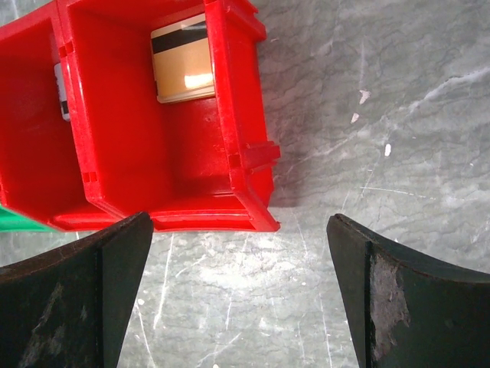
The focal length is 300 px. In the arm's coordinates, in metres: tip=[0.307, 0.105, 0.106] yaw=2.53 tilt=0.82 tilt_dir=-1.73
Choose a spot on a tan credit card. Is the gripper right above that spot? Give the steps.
Tan credit card: at (182, 57)
Going straight down, the gripper lands at: (299, 184)
Gap right in the picture ≈ -0.094 m
Gap up in the picture ≈ 0.100 m
Picture right, in the arm's axes = (cos(yaw), sin(yaw)) = (cos(2.53), sin(2.53)) = (-0.819, 0.574)
Picture up, in the arm's axes = (-sin(yaw), cos(yaw)) = (-0.574, -0.819)
Move = gap right × picture right + gap up × picture up = -0.094 × (-0.819, 0.574) + 0.100 × (-0.574, -0.819) = (0.020, -0.136) m
Target = tip + move = (0.307, 0.105) + (0.020, -0.136) = (0.327, -0.031) m
Distance to move = √(0.020² + (-0.136)²) = 0.137 m
Lined up (within 0.02 m)? 0.137 ≥ 0.02, so no
